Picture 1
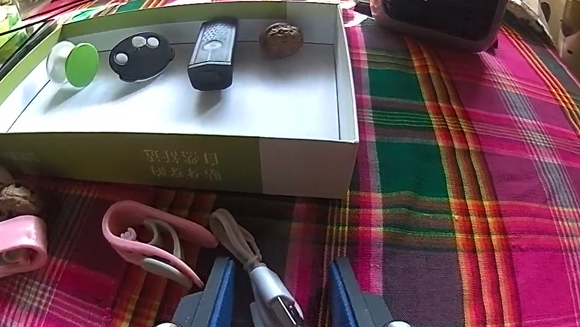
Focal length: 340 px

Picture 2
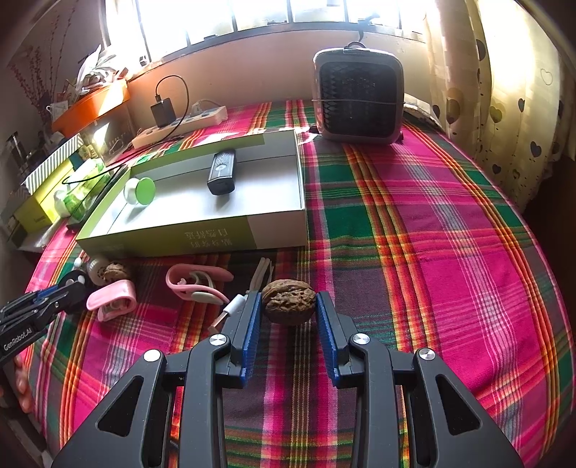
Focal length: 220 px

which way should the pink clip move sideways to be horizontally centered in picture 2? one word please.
Right.
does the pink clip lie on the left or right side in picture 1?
Left.
